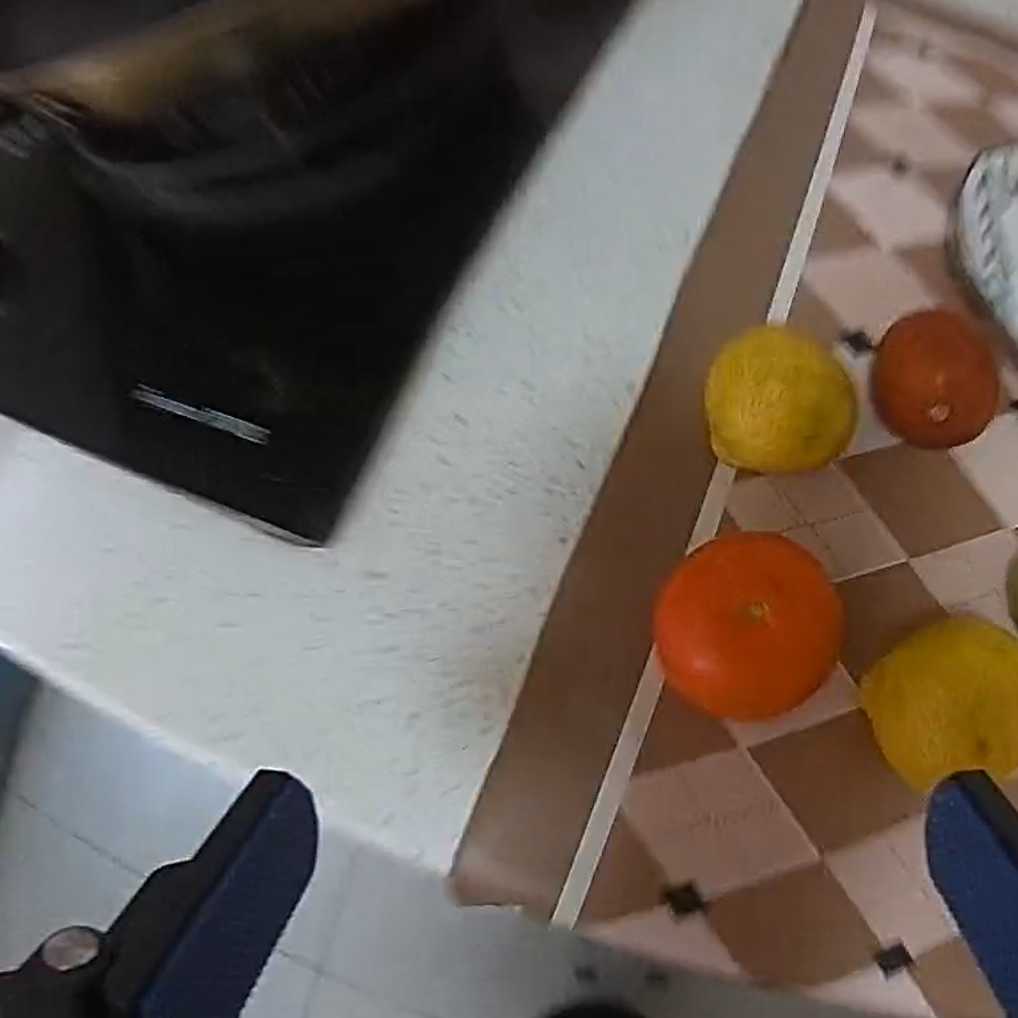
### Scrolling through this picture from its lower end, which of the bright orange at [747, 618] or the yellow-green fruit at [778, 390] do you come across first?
The bright orange.

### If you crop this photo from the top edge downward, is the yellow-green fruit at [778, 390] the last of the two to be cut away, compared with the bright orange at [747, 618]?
No.

